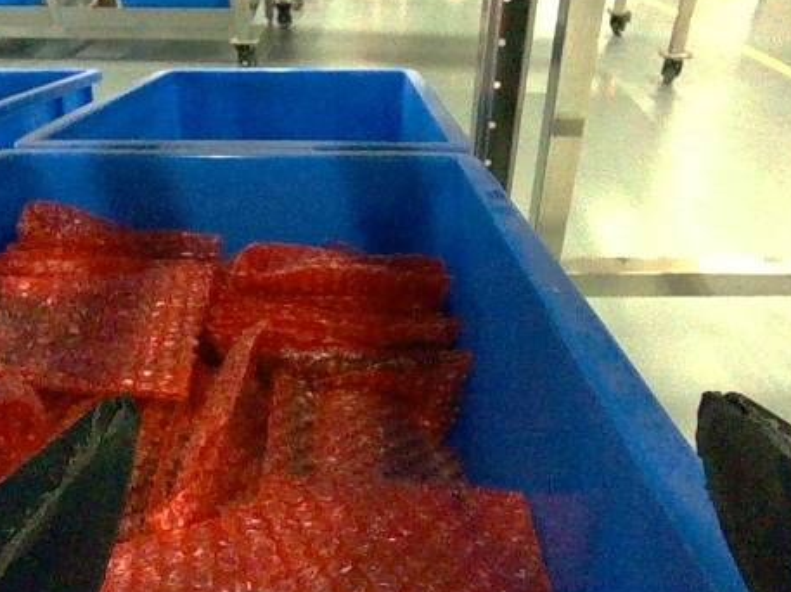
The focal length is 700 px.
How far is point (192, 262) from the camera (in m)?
0.452
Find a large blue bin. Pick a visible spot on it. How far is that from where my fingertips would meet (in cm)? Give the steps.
Where the fingertips would meet: pixel (411, 425), depth ≈ 10.1 cm
Large blue bin: pixel (371, 106), depth ≈ 95.5 cm
Forward = object depth - fingertip depth = 95.5 - 10.1 = 85.4 cm
Right of the fingertips ≈ 2.1 cm
Down from the fingertips ≈ -24.5 cm
Straight-line distance = √(forward² + right² + down²) = √(85.4² + 2.1² + (-24.5)²) = 88.9 cm
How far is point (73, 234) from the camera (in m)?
0.461
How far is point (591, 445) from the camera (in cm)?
21.1
